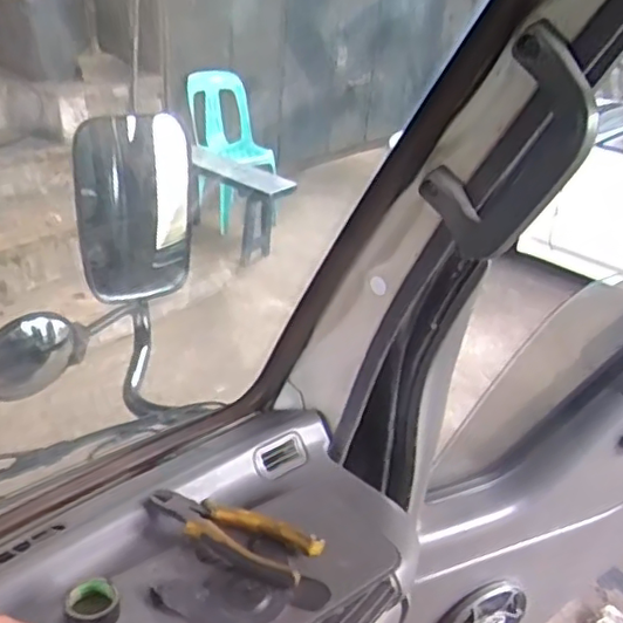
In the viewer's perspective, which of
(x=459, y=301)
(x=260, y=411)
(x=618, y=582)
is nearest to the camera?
(x=459, y=301)

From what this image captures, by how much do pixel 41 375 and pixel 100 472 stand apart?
0.33 metres

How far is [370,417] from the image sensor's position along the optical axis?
0.81 m

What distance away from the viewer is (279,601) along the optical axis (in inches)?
21.36

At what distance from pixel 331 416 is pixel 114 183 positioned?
617mm

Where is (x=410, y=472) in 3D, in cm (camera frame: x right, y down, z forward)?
(12.3, 20.1, 85.1)

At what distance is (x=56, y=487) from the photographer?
2.227ft

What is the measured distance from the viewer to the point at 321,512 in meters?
0.64

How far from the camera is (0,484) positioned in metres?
0.64

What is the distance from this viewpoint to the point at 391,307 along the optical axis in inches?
26.54

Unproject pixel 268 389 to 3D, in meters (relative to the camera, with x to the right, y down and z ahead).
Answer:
(-0.050, 0.092, 0.809)

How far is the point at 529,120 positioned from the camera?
19.36 inches

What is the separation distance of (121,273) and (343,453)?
60.2 centimetres

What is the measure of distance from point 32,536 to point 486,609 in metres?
0.76

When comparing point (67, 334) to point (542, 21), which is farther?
point (67, 334)

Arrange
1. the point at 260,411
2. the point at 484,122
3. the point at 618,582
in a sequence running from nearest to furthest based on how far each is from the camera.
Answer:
the point at 484,122, the point at 260,411, the point at 618,582

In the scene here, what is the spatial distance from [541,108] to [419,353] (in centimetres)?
36.8

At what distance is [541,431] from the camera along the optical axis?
1.12 m

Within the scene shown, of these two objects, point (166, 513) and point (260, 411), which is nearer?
point (166, 513)

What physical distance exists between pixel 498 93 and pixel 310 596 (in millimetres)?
413

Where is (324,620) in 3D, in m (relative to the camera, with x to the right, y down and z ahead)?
(0.011, 0.255, 0.555)

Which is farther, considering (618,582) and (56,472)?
(618,582)

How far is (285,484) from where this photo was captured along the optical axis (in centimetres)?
68.3
